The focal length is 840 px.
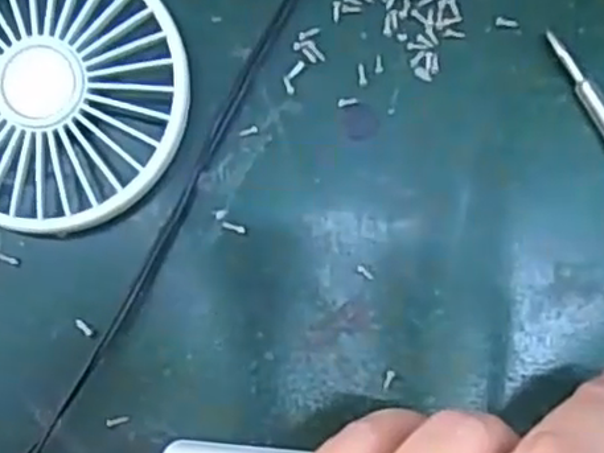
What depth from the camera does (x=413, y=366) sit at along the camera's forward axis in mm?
260

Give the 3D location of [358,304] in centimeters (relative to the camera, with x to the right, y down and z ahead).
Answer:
(1.7, 2.4, 26.1)

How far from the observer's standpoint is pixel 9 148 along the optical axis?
248 mm

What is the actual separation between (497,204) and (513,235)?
0.41 inches

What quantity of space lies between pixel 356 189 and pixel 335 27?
2.02 inches

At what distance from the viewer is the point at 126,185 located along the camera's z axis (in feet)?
0.817

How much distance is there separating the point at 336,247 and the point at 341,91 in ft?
0.159

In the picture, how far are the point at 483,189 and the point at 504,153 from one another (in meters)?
0.012

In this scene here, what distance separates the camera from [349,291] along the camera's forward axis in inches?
10.27

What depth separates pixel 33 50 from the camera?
0.247m

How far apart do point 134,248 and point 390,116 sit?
0.089 meters

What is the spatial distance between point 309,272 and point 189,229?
0.039 meters

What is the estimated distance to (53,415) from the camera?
0.809 ft

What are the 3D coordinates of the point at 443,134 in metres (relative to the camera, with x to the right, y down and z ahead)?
(0.042, -0.028, 0.264)

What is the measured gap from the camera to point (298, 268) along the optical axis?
261 mm

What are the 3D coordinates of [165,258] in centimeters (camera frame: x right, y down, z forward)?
(-4.2, 1.0, 25.8)

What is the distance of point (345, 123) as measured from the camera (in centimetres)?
26.5

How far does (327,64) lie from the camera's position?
0.872 feet
